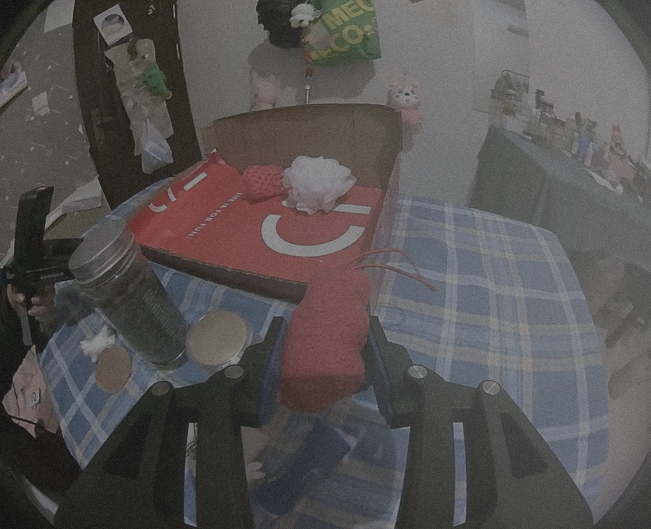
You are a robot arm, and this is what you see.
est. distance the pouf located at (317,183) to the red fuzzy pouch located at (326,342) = 260 millimetres
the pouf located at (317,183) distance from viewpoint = 320 millimetres
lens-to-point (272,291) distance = 223 millimetres
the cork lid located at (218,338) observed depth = 119 millimetres
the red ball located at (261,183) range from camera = 362 millimetres
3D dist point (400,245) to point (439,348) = 136 millimetres
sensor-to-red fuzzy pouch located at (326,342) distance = 96 millimetres
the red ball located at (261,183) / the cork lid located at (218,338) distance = 291 millimetres
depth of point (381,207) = 346 millimetres
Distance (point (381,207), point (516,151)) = 678 millimetres
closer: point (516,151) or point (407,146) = point (516,151)
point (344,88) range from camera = 1045 millimetres
